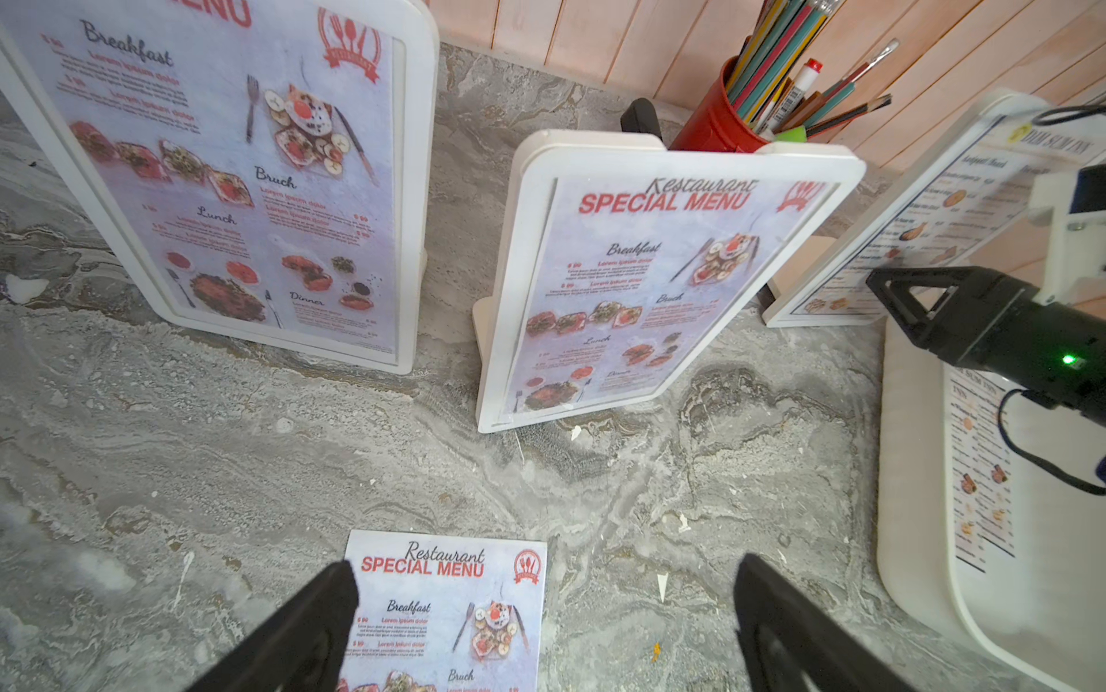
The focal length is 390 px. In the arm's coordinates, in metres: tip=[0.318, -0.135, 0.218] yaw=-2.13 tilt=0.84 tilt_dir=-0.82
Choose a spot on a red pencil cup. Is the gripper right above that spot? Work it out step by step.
Red pencil cup: at (716, 131)
Where the gripper would land: (464, 524)
Error right in the image ≈ 0.182 m
Error up in the image ≈ 0.292 m
Image right, in the arm's axes = (cos(yaw), sin(yaw)) = (cos(-2.13), sin(-2.13)) = (-0.531, -0.848)
Image up, in the arm's axes = (-sin(yaw), cos(yaw)) = (0.848, -0.531)
Move = error right · image right + error up · image up = 0.182 · (-0.531, -0.848) + 0.292 · (0.848, -0.531) = (0.151, -0.309) m
Goal = tip + move = (0.318, -0.135) + (0.151, -0.309) = (0.469, -0.444) m
Length of the move = √(0.151² + (-0.309)²) = 0.344 m
Lined up (within 0.02 m)? 0.344 ≥ 0.02, so no
